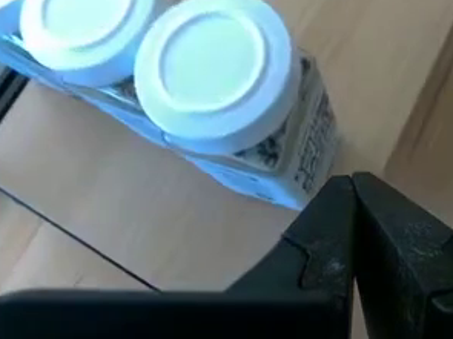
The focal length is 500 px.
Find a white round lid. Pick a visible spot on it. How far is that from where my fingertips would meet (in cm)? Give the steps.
Where the fingertips would meet: pixel (345, 197), depth: about 11.0 cm
White round lid: pixel (215, 60), depth: about 13.2 cm
Ahead = object depth - fingertip depth = 13.2 - 11.0 = 2.2 cm
Right of the fingertips: about -3.2 cm
Down from the fingertips: about -3.2 cm
Total distance = sqrt(ahead^2 + right^2 + down^2) = sqrt(2.2^2 + (-3.2)^2 + (-3.2)^2) = 5.0 cm
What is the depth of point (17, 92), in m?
0.306
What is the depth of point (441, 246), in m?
0.070
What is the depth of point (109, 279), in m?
0.272
